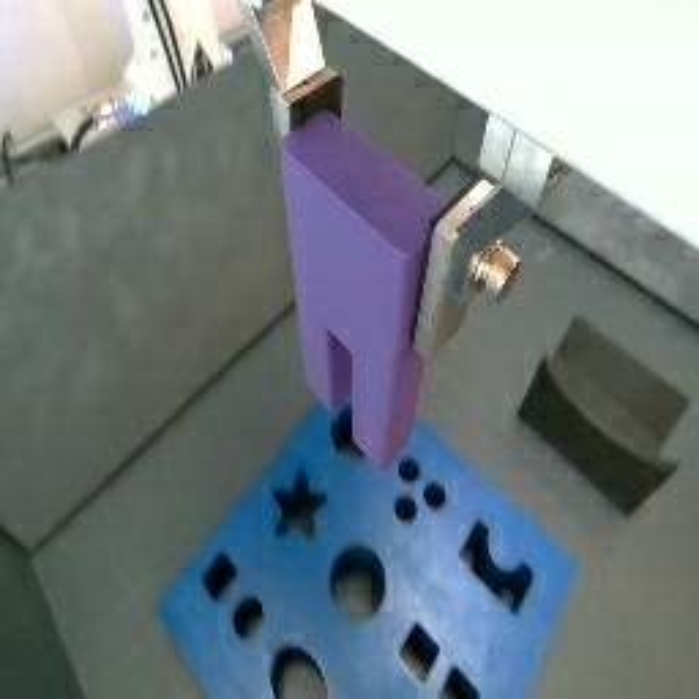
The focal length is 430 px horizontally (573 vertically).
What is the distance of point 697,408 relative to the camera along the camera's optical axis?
446 mm

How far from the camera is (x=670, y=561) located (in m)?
0.374

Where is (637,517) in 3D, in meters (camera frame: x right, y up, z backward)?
(0.275, -0.115, -0.392)

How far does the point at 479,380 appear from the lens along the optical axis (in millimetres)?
464

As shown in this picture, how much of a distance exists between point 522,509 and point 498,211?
1.151ft

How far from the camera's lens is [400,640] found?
302 mm

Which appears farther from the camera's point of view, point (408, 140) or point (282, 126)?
point (408, 140)

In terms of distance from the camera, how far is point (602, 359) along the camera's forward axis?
446mm

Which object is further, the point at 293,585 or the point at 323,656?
the point at 293,585

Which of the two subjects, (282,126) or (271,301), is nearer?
(282,126)

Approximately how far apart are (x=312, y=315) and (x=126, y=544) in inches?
12.30

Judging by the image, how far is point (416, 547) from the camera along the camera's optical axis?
0.333m

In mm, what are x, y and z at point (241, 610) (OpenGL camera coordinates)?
(-76, -147, -322)

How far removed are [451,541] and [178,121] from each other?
0.393 m

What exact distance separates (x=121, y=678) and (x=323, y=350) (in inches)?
11.77

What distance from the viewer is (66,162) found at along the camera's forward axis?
37.8cm

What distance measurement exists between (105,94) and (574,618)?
0.900 meters

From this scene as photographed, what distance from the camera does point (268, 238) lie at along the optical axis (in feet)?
1.604

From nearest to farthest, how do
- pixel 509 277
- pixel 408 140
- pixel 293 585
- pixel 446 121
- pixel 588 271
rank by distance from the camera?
pixel 509 277 → pixel 293 585 → pixel 588 271 → pixel 408 140 → pixel 446 121

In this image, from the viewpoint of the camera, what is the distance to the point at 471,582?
32.0cm

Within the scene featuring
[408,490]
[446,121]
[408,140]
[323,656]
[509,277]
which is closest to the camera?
[509,277]

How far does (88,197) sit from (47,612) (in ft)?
0.894

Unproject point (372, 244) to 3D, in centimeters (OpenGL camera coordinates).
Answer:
(0.9, 2.3, -12.0)
